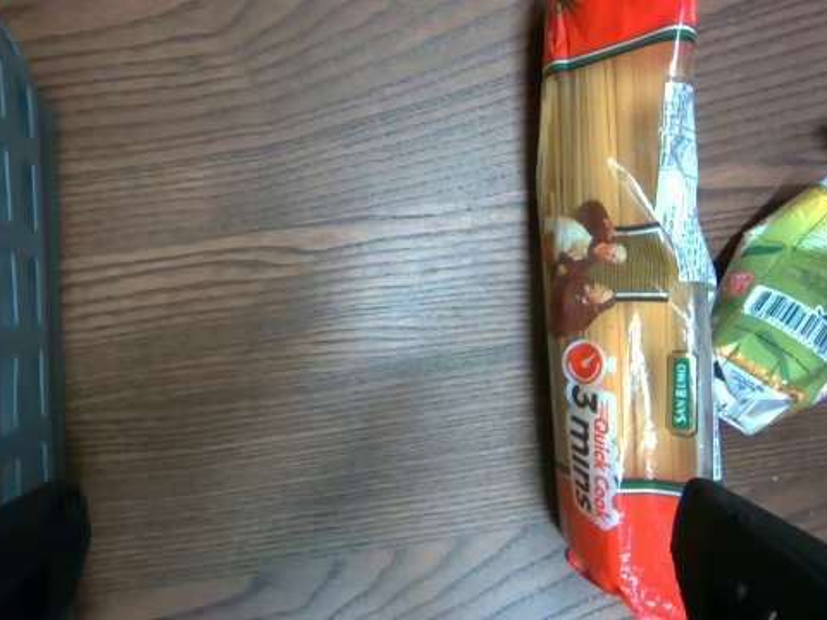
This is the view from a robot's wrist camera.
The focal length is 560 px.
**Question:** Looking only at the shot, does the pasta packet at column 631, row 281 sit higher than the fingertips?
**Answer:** yes

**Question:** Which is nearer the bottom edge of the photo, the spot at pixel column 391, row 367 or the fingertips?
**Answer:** the fingertips

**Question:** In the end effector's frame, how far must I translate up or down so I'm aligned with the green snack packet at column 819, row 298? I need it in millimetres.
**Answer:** down: 27 mm

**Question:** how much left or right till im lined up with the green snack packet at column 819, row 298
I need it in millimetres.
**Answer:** right: 192 mm

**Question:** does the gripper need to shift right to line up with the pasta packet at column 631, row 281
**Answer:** yes

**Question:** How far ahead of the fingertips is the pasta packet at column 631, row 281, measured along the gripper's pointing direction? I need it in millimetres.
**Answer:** approx. 134 mm

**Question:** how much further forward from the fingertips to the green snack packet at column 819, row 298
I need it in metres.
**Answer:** approx. 0.145 m

